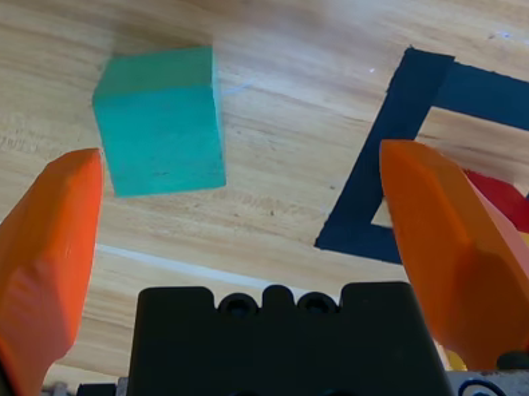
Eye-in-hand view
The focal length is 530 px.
Looking at the green cube, how wide is it? Use m.

0.041

Which is further off, the green cube or the tape rectangle?

tape rectangle

How much is the distance from the tape rectangle located at [411, 96] to the green cube located at [160, 122]? Use m.

0.107

